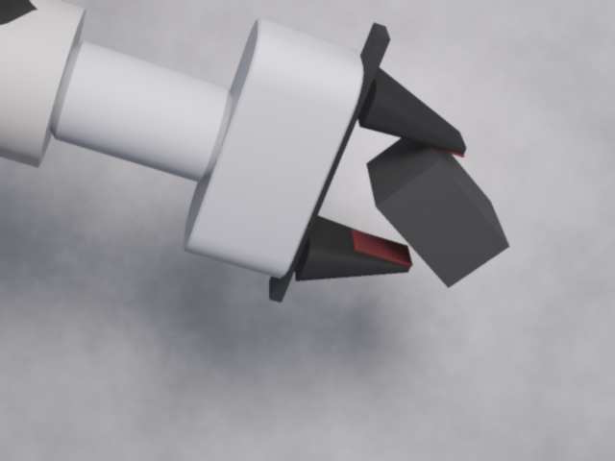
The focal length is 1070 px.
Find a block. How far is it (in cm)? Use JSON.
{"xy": [436, 208], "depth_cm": 44.4}
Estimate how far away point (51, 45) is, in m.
0.40
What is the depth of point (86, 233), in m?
0.72
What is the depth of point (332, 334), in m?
0.72
